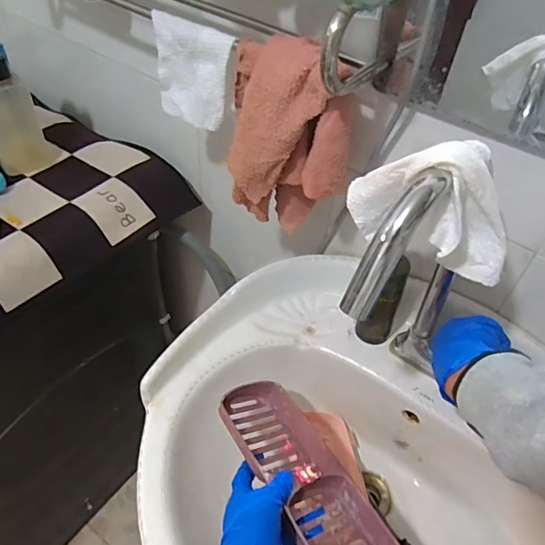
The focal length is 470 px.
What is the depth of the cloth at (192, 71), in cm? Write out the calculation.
Endpoints: (192, 22), (193, 126)
True span ≈ 12.0 cm
Apparent span = sqrt((193 - 192)^2 + (126 - 22)^2) = 104 px
Depth = focal length * true span / apparent span = 470 * 12.0 / 104 = 54.2 cm
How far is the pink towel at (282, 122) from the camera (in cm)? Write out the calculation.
Endpoints: (302, 37), (286, 232)
True span ≈ 21.4 cm
Apparent span = sqrt((302 - 286)^2 + (232 - 37)^2) = 196 px
Depth = focal length * true span / apparent span = 470 * 21.4 / 196 = 51.3 cm
